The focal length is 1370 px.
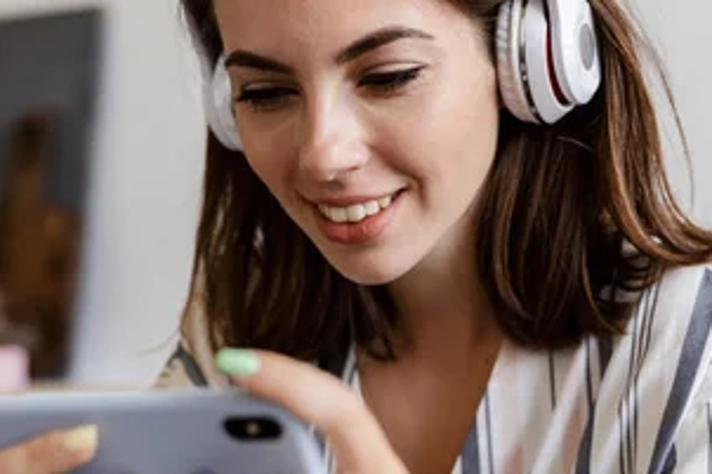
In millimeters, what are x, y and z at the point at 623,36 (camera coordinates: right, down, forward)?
(208, -156, 1078)

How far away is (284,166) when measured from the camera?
3.26 feet

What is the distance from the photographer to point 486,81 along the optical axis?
102 cm

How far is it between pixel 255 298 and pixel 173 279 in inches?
43.3

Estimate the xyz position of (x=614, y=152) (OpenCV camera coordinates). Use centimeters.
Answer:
(20, -6, 105)

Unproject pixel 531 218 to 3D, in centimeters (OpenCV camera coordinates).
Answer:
(14, -1, 108)

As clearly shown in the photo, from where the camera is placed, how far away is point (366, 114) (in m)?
0.95

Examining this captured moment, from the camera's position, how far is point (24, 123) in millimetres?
2446

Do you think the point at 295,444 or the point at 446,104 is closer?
the point at 295,444

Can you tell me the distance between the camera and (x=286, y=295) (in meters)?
1.19

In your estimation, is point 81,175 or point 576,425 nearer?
point 576,425

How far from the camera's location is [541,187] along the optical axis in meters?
1.09

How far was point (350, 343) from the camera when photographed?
3.88ft

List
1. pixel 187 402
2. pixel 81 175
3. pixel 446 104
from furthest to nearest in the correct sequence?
pixel 81 175 → pixel 446 104 → pixel 187 402

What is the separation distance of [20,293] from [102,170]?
0.87 ft

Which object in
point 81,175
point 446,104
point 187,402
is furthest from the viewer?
point 81,175

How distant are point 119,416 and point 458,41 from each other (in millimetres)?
477

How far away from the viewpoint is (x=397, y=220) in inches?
38.4

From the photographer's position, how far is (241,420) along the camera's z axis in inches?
23.3

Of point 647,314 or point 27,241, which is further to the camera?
point 27,241

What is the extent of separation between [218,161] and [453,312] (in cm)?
25

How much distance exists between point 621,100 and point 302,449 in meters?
0.56

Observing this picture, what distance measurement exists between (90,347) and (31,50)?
0.56 meters
